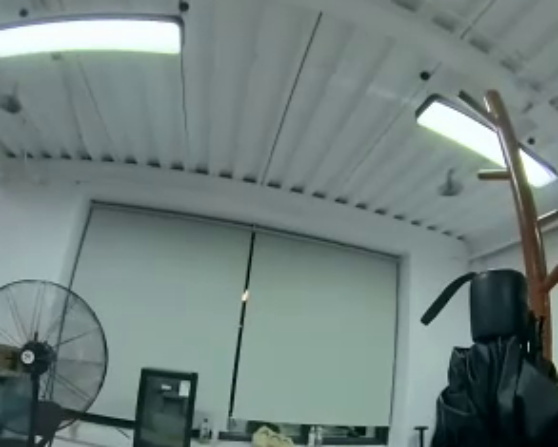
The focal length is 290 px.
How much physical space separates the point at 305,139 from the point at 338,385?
2353 mm

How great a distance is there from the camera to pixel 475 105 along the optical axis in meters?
0.507

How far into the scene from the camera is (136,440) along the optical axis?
137.4cm

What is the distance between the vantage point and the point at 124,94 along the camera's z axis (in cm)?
206.5

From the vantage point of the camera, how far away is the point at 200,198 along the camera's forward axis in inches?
114.89

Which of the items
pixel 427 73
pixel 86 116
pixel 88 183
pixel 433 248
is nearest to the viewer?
pixel 427 73

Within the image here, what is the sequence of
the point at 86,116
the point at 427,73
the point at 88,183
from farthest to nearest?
the point at 88,183
the point at 86,116
the point at 427,73

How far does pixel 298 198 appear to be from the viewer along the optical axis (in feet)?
10.275

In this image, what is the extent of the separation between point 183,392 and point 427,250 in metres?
3.080

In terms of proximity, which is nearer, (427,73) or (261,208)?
(427,73)

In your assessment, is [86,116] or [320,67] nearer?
[320,67]

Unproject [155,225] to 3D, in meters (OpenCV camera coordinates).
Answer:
(-1.279, -0.023, 2.915)

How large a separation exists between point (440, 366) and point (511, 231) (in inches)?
69.56

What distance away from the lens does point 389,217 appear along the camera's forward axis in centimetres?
331.9

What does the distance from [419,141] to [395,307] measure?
1848 millimetres

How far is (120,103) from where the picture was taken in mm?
2151

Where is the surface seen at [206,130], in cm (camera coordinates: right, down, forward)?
(-58.4, -78.6, 241.6)

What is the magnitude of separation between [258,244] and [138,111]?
167.5 cm

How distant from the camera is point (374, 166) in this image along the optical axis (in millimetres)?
2594

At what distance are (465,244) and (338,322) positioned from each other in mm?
2119

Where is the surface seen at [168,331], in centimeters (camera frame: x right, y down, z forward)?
(-105.7, 98.2, 246.7)

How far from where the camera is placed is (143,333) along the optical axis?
94.79 inches

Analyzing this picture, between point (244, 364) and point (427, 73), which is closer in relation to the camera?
point (427, 73)
